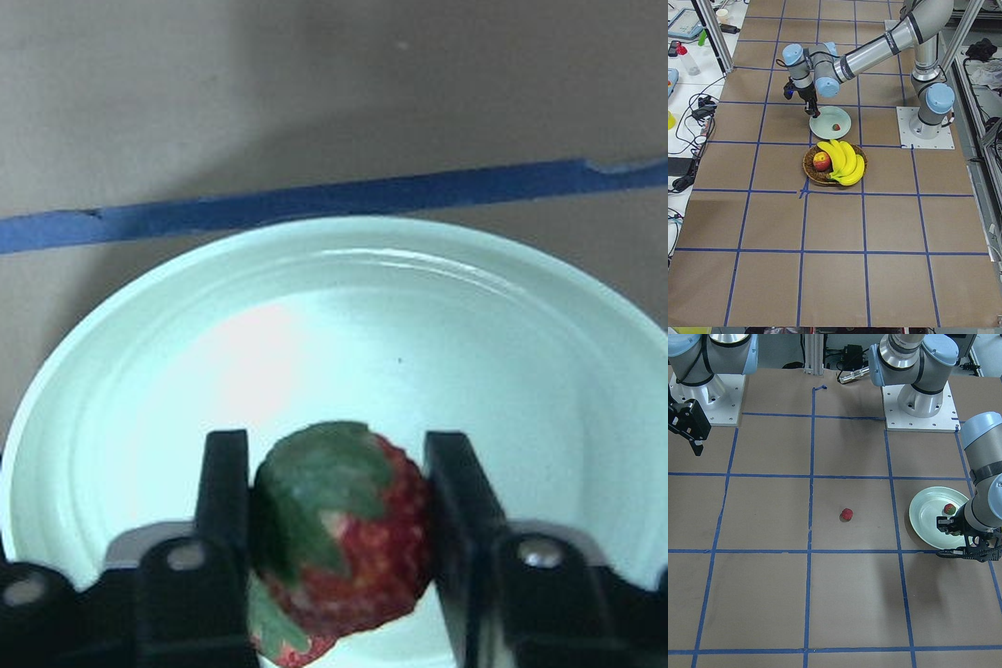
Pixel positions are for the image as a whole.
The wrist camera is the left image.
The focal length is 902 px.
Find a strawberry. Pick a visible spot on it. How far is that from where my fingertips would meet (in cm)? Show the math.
Where the fingertips would meet: pixel (339, 481), depth ≈ 15.9 cm
Strawberry: pixel (335, 537), depth ≈ 12.7 cm
Ahead = object depth - fingertip depth = 12.7 - 15.9 = -3.2 cm
Right of the fingertips ≈ -0.3 cm
Down from the fingertips ≈ 0.0 cm
Straight-line distance = √(ahead² + right² + down²) = √((-3.2)² + (-0.3)² + 0.0²) = 3.2 cm
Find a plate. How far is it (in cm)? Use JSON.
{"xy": [570, 423], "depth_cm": 24.2}
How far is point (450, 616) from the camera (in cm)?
13.4
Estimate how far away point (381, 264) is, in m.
0.215
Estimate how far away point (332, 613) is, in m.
0.128
